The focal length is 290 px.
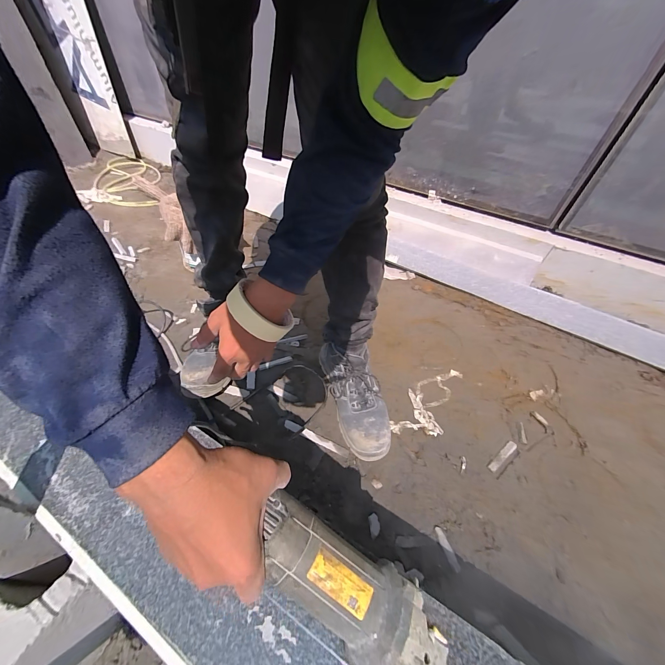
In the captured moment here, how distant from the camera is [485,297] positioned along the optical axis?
0.98 metres

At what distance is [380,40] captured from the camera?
0.22 meters

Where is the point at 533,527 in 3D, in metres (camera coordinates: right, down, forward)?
(0.386, 0.374, 0.549)

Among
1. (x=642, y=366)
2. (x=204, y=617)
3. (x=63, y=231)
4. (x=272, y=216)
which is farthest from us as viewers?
(x=272, y=216)

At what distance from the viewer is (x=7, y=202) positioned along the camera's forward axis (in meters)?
0.15

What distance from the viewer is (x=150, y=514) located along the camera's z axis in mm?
189

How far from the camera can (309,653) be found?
28.1 cm

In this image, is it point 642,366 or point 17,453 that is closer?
point 17,453

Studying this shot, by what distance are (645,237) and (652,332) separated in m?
0.30

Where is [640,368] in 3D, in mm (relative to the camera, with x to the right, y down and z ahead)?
(919, 108, 853)

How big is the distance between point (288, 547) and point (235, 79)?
586 millimetres

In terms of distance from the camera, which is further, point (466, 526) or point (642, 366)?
point (642, 366)

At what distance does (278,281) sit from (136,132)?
71.21 inches

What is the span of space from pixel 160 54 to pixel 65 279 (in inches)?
16.60

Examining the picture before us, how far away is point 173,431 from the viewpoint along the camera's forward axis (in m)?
0.19

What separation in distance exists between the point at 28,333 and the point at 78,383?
35 millimetres

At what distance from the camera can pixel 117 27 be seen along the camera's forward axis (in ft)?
4.06

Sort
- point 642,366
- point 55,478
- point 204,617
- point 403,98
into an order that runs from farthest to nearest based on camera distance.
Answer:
1. point 642,366
2. point 55,478
3. point 204,617
4. point 403,98

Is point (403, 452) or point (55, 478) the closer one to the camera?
point (55, 478)

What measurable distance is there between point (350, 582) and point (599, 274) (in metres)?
1.19

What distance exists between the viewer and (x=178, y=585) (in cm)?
30.8

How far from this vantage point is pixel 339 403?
0.64 meters

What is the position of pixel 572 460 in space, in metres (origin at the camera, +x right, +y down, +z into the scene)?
(0.545, 0.290, 0.651)
